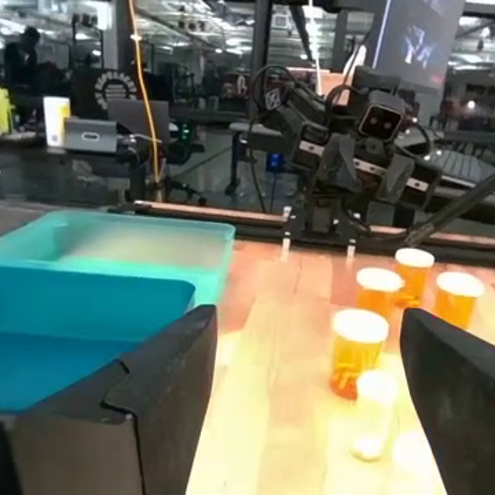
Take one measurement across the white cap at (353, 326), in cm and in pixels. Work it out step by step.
Real size: about 4.6 cm
Edge pixels: (333, 326), (388, 326)
Size in the image = 388 - 333 = 55 px
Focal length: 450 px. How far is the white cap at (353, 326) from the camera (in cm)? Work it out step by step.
Distance = focal length * real size / size in the image = 450 * 4.6 / 55 = 37.6 cm
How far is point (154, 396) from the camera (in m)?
0.07
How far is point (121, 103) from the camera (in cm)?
191.6
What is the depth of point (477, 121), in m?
3.02
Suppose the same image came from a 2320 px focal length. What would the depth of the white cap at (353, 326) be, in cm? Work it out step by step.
Distance = focal length * real size / size in the image = 2320 * 4.6 / 55 = 194.0 cm
